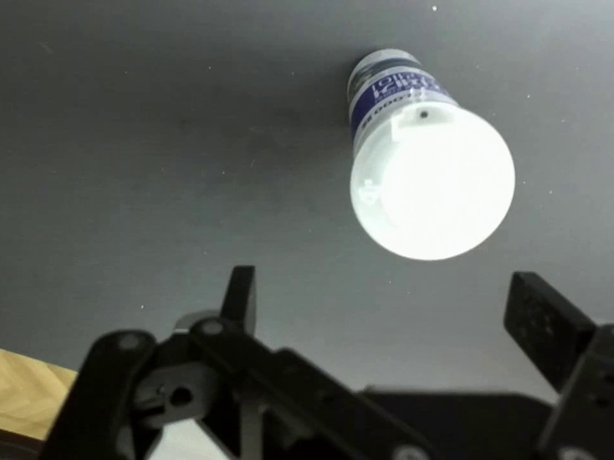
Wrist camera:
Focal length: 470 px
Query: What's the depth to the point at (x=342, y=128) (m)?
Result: About 0.394 metres.
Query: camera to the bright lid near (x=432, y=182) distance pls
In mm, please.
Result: Somewhere near 175 millimetres.
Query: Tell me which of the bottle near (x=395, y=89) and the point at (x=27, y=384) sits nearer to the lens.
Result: It's the bottle near (x=395, y=89).
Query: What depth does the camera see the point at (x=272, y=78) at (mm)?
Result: Depth: 377 millimetres.
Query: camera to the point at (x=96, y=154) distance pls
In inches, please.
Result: 16.4 inches.
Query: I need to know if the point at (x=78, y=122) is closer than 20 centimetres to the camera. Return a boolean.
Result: False
